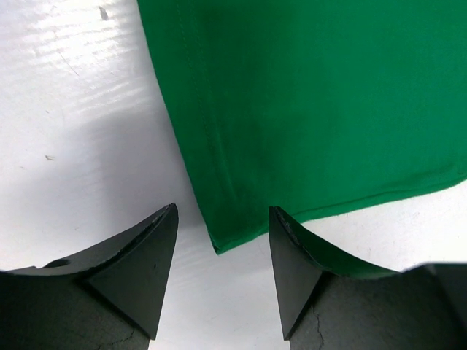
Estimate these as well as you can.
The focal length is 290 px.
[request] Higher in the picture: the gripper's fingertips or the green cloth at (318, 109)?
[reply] the green cloth at (318, 109)
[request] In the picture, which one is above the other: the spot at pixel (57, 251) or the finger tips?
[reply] the finger tips
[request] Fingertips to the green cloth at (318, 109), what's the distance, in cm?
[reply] 7.1
